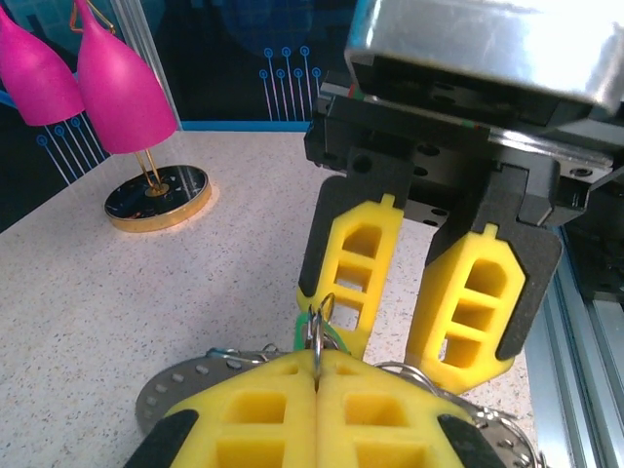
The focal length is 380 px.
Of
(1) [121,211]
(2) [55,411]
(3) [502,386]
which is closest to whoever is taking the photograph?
(3) [502,386]

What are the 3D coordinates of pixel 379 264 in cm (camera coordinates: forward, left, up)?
(11.3, -2.0, -0.9)

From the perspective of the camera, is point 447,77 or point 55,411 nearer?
point 447,77

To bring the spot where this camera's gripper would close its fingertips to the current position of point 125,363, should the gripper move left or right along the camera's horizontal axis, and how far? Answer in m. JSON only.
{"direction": "left", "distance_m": 0.178}

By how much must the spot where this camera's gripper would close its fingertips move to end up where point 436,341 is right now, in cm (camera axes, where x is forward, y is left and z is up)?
(1.9, -3.6, 0.2)

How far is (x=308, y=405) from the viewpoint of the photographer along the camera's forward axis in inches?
2.62

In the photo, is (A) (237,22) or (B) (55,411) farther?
(A) (237,22)

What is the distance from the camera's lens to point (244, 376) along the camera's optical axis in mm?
76

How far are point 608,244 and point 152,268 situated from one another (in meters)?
0.50

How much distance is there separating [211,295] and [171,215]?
0.540 ft

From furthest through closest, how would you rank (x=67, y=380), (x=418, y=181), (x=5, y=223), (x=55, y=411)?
(x=5, y=223) → (x=67, y=380) → (x=55, y=411) → (x=418, y=181)

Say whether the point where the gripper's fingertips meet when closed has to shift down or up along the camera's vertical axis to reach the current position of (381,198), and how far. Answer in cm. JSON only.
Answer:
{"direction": "up", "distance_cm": 4.5}

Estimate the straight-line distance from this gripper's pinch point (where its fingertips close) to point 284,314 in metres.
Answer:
0.29

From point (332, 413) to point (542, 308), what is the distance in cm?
36.8

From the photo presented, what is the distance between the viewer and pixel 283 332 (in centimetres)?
36.3

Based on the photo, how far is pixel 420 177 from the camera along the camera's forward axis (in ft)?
0.42

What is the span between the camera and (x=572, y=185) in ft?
0.42

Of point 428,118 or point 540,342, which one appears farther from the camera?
point 540,342

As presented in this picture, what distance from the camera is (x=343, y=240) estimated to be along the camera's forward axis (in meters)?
0.12

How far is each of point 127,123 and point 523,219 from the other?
1.254ft

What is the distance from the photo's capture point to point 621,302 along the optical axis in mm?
343

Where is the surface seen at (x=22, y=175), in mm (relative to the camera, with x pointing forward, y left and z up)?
(594, 457, 91)

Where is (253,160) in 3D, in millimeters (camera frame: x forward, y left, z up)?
(654, 100, 126)

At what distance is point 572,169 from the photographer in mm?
117

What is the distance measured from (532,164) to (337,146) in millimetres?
59

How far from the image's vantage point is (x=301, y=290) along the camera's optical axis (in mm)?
118

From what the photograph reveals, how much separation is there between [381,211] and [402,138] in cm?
2.3
